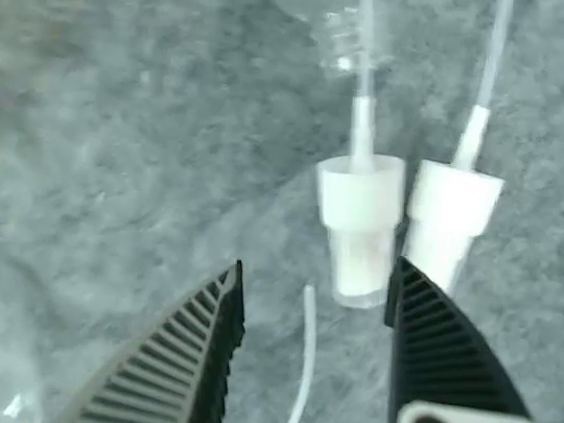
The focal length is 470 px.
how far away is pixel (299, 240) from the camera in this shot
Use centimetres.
14.7 cm
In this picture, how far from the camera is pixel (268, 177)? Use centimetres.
14.4 cm
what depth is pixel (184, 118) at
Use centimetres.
14.2 cm
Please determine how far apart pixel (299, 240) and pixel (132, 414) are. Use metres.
0.077 m
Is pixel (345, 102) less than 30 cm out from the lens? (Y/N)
Y
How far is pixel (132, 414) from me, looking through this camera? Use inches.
3.2 in
